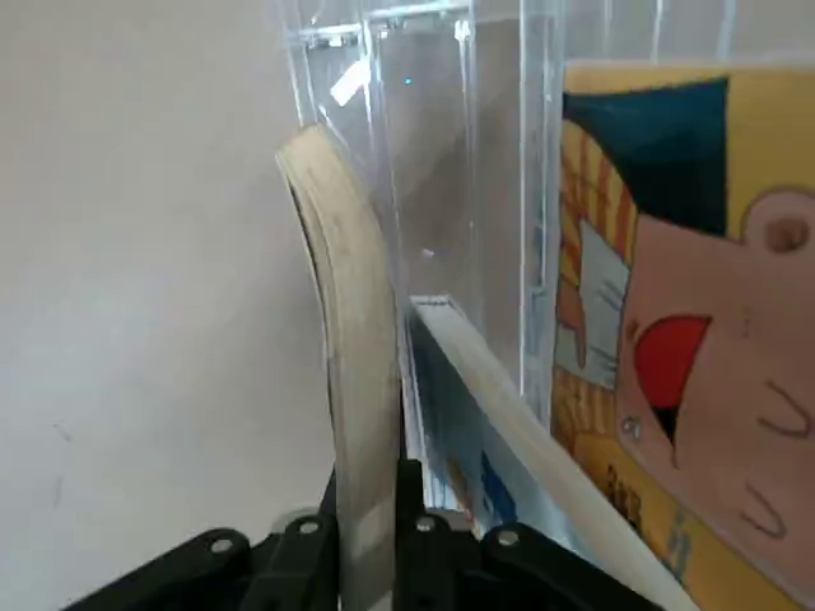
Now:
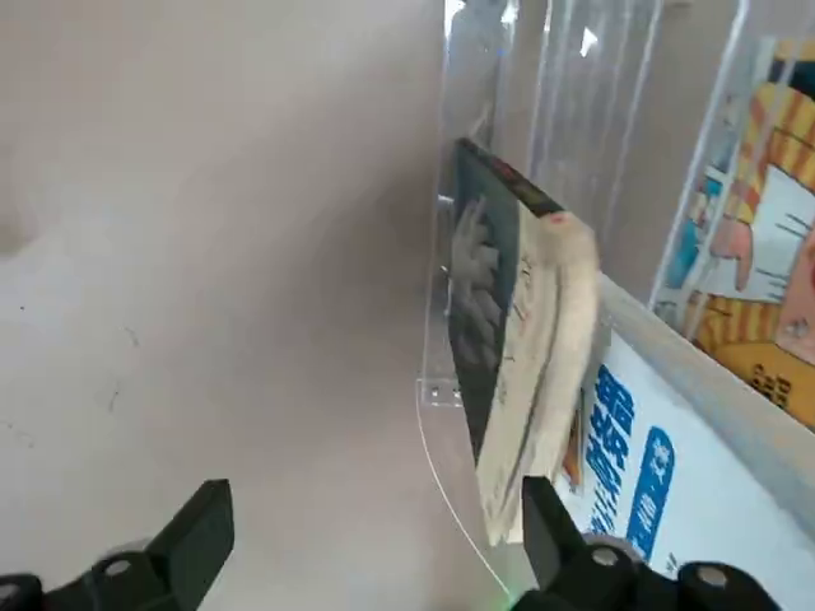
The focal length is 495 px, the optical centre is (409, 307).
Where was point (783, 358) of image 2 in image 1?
[628, 462]
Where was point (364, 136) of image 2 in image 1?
[245, 200]
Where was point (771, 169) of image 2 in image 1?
[583, 224]
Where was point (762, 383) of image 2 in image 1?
[616, 490]
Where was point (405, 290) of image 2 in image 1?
hidden
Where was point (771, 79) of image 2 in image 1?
[563, 114]
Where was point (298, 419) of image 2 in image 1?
[245, 495]
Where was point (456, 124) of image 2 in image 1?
hidden
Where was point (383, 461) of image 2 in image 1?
hidden
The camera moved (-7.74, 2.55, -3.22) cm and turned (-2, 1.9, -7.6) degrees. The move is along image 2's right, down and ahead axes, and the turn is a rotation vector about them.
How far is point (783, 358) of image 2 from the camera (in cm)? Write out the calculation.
Same point in image 1: (628, 462)
Lens distortion: small
Without the rotation = (628, 462) rotated by (2, -1.9, 7.6) degrees = (586, 467)
Parallax in x = 586 - 783 = -197 px
Pixels from centre = 586 - 409 = 177 px
Depth = (focal length · move right - pixels from centre · move ahead) / parallax = (495 · (-7.74) - 177 · (-3.22)) / (-197) = (-3831.3 - (-569.94)) / (-197) = -3261.36 / (-197) = 16.6 cm
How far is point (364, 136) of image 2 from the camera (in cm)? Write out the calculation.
Same point in image 1: (245, 200)
Lens distortion: small
Without the rotation = (245, 200) rotated by (2, -1.9, 7.6) degrees = (242, 158)
Parallax in x = 242 - 364 = -122 px
Pixels from centre = 242 - 409 = -167 px
Depth = (focal length · move right - pixels from centre · move ahead) / parallax = (495 · (-7.74) - (-167) · (-3.22)) / (-122) = (-3831.3 - 537.74) / (-122) = -4369.04 / (-122) = 35.8 cm
